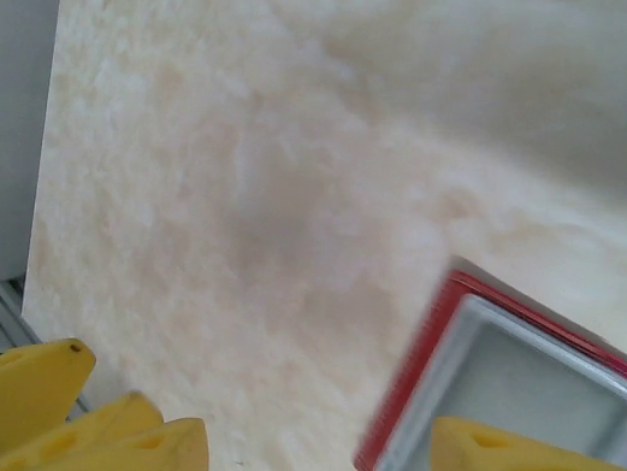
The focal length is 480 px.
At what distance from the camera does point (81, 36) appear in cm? about 36.4 cm
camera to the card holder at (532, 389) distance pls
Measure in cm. about 16.9 cm
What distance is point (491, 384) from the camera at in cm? about 17.8 cm
